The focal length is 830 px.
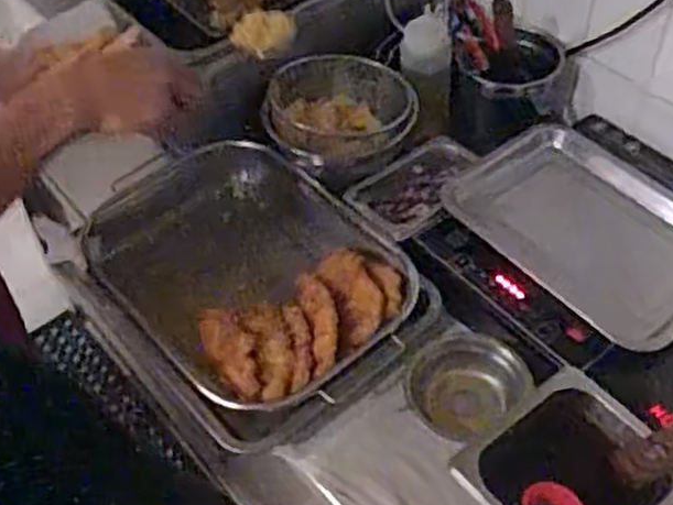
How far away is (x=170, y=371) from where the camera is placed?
892 millimetres

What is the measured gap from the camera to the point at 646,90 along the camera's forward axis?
1021 mm

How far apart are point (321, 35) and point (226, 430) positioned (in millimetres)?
580

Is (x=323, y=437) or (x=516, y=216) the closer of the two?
(x=323, y=437)

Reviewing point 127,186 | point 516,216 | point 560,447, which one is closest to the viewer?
point 560,447

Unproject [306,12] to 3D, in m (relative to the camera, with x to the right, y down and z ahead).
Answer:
(-0.041, -0.334, 1.154)

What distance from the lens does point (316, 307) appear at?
95.2 centimetres

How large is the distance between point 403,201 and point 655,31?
0.356 m

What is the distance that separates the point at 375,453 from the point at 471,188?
0.362 metres

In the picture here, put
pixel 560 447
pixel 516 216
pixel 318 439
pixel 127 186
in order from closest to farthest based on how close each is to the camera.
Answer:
1. pixel 560 447
2. pixel 318 439
3. pixel 516 216
4. pixel 127 186

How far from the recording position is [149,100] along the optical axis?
3.467 ft

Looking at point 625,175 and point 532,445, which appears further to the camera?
point 625,175

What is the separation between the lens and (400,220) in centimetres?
102.6

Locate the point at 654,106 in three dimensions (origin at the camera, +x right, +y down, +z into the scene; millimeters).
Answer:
(392, -180, 1021)

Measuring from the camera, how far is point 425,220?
1011 mm

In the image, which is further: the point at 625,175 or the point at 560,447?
the point at 625,175

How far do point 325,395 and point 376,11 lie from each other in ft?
1.847

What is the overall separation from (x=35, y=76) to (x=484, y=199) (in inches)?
22.64

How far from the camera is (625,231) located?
0.949m

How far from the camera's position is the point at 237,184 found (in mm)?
1116

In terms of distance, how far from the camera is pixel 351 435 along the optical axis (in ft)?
2.848

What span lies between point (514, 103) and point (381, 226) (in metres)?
0.262

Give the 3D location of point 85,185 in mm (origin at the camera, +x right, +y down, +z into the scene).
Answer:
(-332, -89, 1094)
